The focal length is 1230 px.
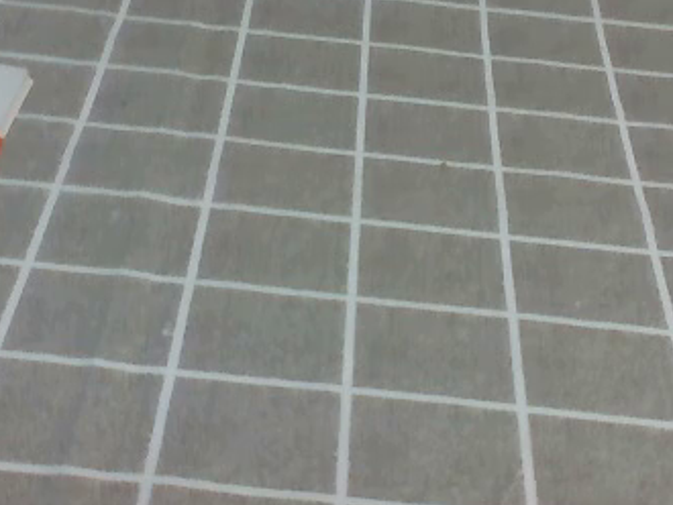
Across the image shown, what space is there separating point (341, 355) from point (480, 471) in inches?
2.14

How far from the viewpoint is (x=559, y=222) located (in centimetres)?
41.5

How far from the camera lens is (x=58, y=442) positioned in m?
0.315

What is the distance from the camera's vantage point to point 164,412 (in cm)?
32.7

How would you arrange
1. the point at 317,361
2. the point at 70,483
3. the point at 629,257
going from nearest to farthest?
1. the point at 70,483
2. the point at 317,361
3. the point at 629,257

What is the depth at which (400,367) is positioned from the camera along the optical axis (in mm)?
351

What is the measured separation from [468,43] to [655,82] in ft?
0.246

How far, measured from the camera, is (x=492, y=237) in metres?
0.404

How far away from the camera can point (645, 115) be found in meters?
0.474

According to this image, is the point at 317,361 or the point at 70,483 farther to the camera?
the point at 317,361

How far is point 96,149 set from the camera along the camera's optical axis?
0.418m

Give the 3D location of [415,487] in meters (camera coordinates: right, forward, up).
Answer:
(0.020, 0.317, -0.061)

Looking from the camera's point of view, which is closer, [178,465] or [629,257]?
[178,465]

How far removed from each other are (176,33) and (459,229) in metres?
0.151

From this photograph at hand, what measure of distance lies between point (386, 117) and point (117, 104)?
9.7cm

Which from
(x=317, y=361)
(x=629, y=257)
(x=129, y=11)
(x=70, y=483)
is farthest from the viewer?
(x=129, y=11)

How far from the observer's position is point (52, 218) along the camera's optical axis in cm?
38.6

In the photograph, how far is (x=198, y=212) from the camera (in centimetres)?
39.6

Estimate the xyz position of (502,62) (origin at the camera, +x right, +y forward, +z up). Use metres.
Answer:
(0.066, 0.494, 0.075)

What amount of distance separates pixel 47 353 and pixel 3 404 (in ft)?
0.072

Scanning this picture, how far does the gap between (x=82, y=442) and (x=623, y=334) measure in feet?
0.536

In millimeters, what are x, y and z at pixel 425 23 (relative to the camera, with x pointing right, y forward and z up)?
(36, 512, 94)
